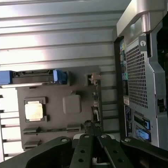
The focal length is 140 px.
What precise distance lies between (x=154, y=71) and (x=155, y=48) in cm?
4.0

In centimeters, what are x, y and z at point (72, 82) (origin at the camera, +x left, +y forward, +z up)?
(3.0, 36.1, 0.4)

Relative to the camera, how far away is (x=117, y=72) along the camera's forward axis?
350mm

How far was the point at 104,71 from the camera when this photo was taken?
0.37 meters

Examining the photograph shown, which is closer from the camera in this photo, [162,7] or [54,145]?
[54,145]

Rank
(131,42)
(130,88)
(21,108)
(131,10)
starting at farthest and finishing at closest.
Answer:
(21,108)
(130,88)
(131,42)
(131,10)

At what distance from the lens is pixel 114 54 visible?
35.2 centimetres

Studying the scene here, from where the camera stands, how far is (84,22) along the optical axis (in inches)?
14.26

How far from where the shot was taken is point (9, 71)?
206mm

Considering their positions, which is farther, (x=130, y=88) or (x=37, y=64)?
(x=37, y=64)

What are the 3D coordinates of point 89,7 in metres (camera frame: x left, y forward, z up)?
(-0.014, 0.361, 0.200)

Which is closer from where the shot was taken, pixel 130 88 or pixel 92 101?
pixel 130 88

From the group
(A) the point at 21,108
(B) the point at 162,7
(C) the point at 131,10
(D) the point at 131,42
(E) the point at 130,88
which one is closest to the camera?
(B) the point at 162,7

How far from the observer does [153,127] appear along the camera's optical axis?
8.26 inches

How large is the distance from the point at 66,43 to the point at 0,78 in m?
0.20

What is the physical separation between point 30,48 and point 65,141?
0.33m

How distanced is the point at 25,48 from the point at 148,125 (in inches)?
13.29

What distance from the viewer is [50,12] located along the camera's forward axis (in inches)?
14.22

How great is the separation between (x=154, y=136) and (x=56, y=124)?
0.24 m

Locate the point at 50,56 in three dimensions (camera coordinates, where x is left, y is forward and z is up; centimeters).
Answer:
(8.7, 36.5, 7.2)

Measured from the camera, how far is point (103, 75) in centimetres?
36.7

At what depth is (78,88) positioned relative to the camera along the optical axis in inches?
14.25
